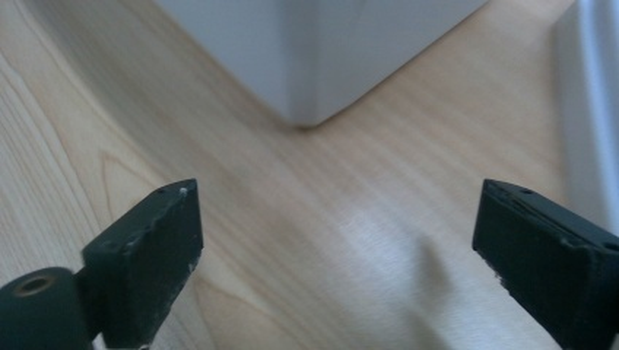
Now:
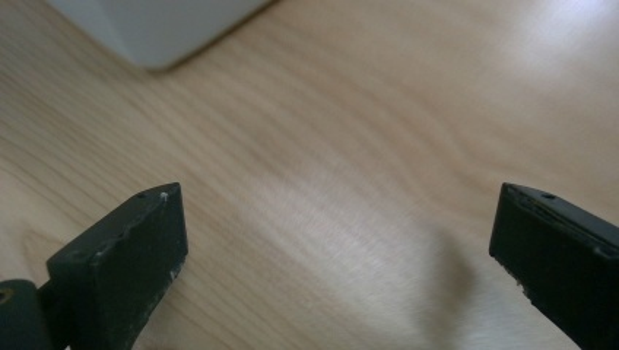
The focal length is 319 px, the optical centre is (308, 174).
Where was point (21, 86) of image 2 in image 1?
[182, 130]
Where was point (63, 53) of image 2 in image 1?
[215, 98]
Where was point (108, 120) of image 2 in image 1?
[259, 171]
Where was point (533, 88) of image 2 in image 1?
out of view
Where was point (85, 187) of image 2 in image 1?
[243, 238]
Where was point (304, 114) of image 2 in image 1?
[446, 183]
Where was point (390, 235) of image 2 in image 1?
[541, 326]
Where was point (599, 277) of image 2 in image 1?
on the gripper
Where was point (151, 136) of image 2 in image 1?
[299, 192]
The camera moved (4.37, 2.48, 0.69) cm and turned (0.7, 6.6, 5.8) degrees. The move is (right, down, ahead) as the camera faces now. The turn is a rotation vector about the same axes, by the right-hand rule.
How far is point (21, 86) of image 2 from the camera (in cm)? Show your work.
Same point in image 1: (182, 130)
Lens distortion: small
Corrected for the turn = (182, 130) rotated by (-0.7, -6.6, -5.8) degrees = (134, 147)
Disparity in x = 134 - 21 = 113 px
Pixels from centre = 134 - 308 = -174 px
Depth = (focal length * move right - pixels from centre * move ahead) / disparity = (319 * 4.37 - (-174) * 0.69) / 113 = (1394.03 - (-120.06)) / 113 = 1514.09 / 113 = 13.4 cm
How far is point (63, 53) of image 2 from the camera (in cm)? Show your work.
Same point in image 1: (215, 98)
Lens distortion: small
Corrected for the turn = (215, 98) rotated by (-0.7, -6.6, -5.8) degrees = (166, 111)
Disparity in x = 166 - 63 = 103 px
Pixels from centre = 166 - 308 = -142 px
Depth = (focal length * move right - pixels from centre * move ahead) / disparity = (319 * 4.37 - (-142) * 0.69) / 103 = (1394.03 - (-97.98)) / 103 = 1492.01 / 103 = 14.5 cm
